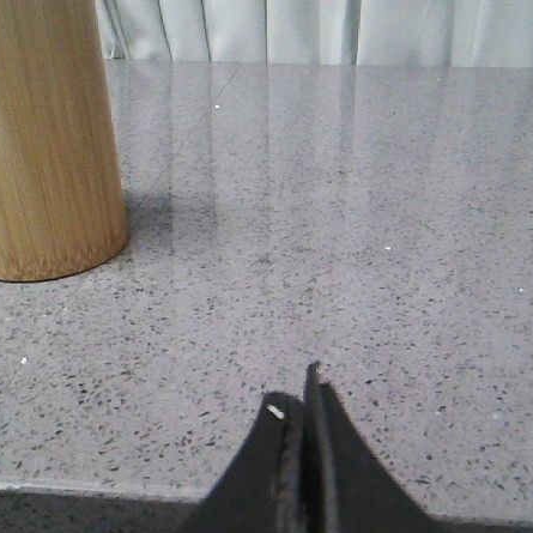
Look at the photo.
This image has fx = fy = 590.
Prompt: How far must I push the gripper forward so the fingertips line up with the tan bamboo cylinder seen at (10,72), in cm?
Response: 15.0 centimetres

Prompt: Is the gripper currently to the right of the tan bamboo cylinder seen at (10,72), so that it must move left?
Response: yes

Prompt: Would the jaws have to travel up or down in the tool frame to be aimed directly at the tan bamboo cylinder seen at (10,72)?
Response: up

